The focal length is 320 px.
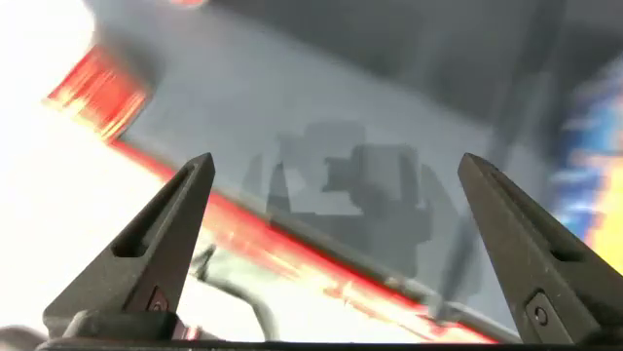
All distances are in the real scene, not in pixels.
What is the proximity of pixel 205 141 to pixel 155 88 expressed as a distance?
0.068 meters

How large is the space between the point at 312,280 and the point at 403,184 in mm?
94

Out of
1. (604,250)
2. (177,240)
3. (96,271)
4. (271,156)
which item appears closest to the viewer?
(96,271)

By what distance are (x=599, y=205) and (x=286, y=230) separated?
18.4 cm

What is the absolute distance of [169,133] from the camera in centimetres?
25.0

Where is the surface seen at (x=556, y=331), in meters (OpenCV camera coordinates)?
(0.056, 0.035, 0.073)

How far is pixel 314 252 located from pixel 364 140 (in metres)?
0.090

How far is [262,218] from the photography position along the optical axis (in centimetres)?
22.8

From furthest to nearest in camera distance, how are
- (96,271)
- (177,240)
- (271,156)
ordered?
(271,156) > (177,240) > (96,271)

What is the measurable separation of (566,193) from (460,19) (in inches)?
6.42

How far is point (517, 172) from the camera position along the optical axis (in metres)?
0.232

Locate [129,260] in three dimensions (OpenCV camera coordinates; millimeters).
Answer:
(-43, 20, 77)

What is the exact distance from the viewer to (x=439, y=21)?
272mm

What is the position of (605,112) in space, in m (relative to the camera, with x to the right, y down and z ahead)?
(0.189, -0.041, 0.204)

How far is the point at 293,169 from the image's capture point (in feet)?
0.780

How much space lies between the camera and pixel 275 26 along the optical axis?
276 mm

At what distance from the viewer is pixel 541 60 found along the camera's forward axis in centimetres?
25.9

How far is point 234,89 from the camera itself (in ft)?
0.851

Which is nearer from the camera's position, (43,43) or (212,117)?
(43,43)

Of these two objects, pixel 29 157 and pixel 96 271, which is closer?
pixel 96 271

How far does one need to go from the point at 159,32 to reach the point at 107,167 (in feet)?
0.408

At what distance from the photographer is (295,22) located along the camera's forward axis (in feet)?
0.906
